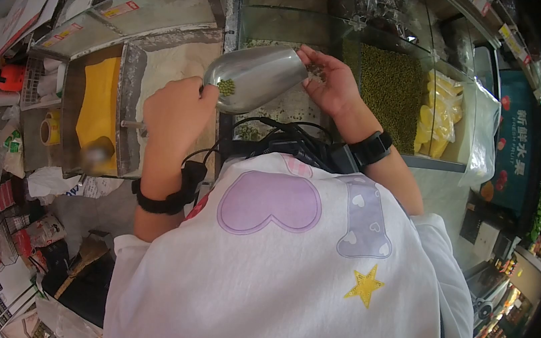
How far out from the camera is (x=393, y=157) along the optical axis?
0.253 m

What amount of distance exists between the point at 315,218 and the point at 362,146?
0.523ft

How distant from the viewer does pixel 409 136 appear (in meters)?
0.540

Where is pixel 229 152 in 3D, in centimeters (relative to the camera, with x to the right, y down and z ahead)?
(-9.0, -3.7, 44.6)

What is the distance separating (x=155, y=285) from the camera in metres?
0.126

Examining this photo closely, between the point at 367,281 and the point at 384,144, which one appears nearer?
the point at 367,281

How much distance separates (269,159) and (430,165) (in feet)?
2.882

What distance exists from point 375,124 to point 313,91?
0.109 metres

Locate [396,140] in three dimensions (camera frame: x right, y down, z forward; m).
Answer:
(0.396, -0.090, 0.551)

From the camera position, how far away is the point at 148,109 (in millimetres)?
205

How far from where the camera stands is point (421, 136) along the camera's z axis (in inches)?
22.25

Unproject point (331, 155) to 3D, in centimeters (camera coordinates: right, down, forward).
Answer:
(8.4, -1.8, 27.1)

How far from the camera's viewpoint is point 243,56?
0.261 meters

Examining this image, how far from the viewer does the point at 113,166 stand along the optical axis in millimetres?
477

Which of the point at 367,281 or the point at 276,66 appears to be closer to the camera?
the point at 367,281

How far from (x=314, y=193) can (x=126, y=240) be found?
26.8 centimetres

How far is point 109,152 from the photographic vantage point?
0.477 m

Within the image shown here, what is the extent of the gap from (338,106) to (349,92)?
2.7 centimetres

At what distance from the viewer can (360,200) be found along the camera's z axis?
0.539 feet

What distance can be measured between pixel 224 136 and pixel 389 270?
15.40 inches
